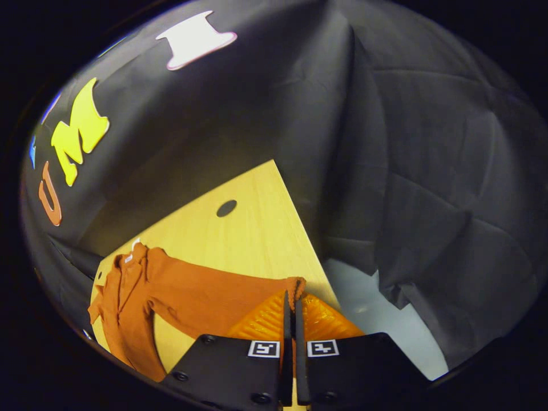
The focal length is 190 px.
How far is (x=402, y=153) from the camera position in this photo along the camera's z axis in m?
0.372

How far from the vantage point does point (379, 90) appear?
1.064 feet

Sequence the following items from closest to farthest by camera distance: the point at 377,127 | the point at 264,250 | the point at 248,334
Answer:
the point at 248,334
the point at 264,250
the point at 377,127

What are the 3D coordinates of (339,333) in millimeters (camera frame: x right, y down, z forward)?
(33, 79, 72)

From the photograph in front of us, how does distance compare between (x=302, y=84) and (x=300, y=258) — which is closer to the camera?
(x=300, y=258)

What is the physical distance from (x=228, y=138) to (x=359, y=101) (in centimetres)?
37.2

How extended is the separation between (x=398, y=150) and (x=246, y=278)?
1.569 ft

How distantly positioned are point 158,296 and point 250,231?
243mm

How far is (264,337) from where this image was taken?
74 mm

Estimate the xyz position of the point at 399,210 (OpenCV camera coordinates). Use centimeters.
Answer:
(37.1, 1.6, 45.6)

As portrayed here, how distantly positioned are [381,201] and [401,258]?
245mm

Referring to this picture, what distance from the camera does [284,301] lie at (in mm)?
112

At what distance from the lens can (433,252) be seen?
0.356m

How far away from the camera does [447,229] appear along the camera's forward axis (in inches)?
11.55

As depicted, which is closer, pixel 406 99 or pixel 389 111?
pixel 406 99

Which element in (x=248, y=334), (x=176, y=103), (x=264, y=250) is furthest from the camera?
(x=176, y=103)

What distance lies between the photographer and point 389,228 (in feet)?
1.722

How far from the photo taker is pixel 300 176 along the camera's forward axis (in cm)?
54.2

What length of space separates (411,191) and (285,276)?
416 millimetres

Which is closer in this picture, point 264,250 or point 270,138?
point 264,250

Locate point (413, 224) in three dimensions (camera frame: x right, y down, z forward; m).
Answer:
(0.397, 0.060, 0.413)

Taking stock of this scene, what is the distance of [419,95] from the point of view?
0.759ft

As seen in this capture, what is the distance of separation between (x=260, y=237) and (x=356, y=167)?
41.0 centimetres
